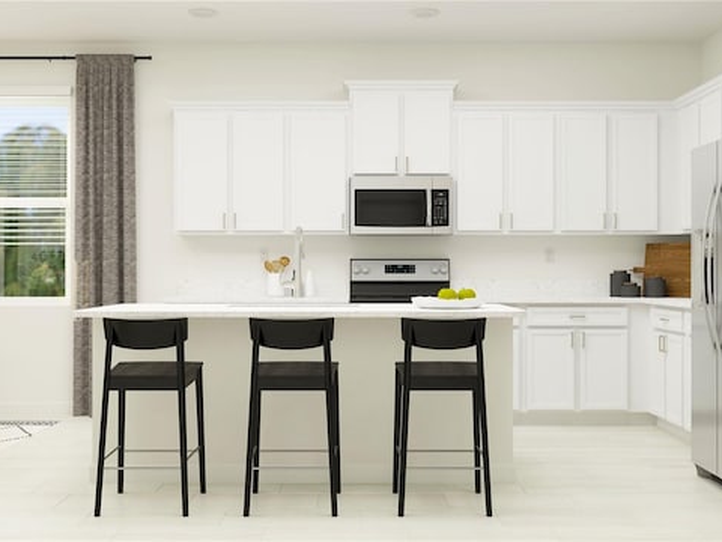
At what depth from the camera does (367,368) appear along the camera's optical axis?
436 cm

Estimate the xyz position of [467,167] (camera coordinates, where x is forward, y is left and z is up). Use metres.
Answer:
(6.31, -0.82, 0.80)

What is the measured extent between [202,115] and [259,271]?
1324mm

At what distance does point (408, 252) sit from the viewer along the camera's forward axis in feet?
21.7

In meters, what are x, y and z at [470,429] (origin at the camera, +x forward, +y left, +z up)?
(4.37, -0.58, -0.85)

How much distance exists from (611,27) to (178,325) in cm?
422

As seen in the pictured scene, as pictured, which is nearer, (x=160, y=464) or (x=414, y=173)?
(x=160, y=464)

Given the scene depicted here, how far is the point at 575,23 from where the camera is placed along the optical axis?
608 centimetres

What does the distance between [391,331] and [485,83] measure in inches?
120

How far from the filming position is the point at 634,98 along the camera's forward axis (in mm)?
6618

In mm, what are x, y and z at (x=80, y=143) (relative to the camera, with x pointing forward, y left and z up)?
(6492, 2240, 1015)

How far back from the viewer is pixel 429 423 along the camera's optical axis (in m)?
4.36

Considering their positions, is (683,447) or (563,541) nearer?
(563,541)

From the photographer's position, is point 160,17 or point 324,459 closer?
point 324,459

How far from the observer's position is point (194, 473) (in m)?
4.34

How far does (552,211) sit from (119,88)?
3.58m

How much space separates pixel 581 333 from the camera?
6.07 meters

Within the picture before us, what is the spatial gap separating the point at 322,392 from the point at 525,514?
4.02 ft

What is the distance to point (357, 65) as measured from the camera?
21.7 ft

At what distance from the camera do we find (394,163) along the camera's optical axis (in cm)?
627

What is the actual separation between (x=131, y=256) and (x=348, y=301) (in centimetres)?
178

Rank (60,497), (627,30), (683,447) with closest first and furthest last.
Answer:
(60,497), (683,447), (627,30)

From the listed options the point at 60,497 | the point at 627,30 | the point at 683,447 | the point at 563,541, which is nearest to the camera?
the point at 563,541
